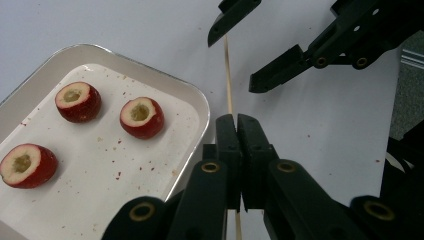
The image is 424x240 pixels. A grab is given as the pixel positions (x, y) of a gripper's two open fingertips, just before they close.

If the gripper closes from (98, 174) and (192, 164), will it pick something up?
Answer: No

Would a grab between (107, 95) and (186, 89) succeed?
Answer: No

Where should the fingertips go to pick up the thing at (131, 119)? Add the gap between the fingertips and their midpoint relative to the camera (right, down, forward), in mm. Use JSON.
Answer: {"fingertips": [[115, 142], [175, 106]], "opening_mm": 53, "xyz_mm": [-51, 3, 168]}

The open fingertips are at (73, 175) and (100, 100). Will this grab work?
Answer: No

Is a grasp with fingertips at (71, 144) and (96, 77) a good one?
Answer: Yes

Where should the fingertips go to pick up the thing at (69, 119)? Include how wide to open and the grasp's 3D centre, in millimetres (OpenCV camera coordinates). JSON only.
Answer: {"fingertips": [[56, 131], [111, 86]], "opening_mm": 53, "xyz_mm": [-103, -10, 175]}

